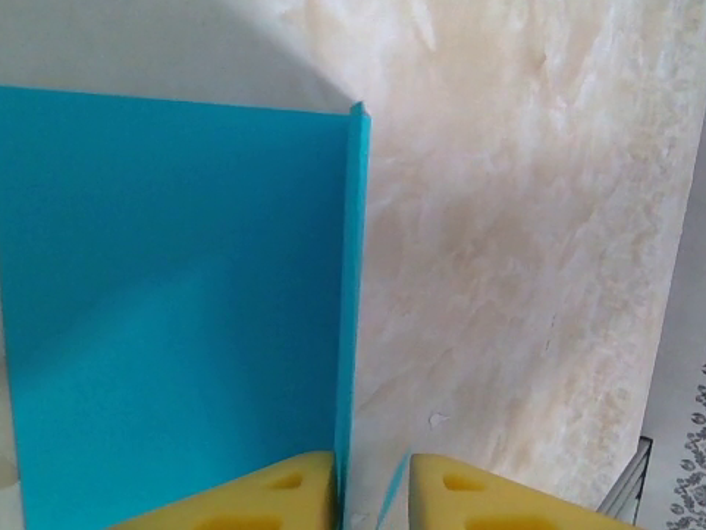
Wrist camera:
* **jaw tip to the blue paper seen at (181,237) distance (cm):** 6.5
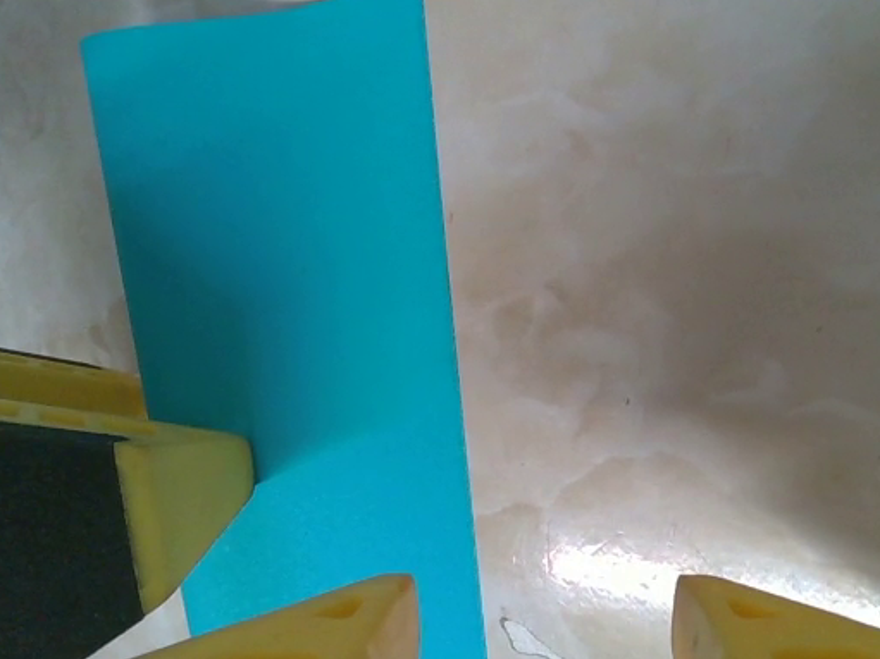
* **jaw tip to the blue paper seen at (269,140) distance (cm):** 11.8
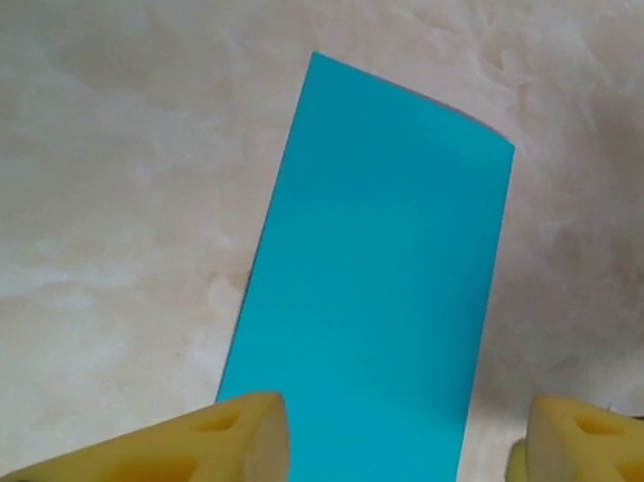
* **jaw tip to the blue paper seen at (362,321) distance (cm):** 12.7
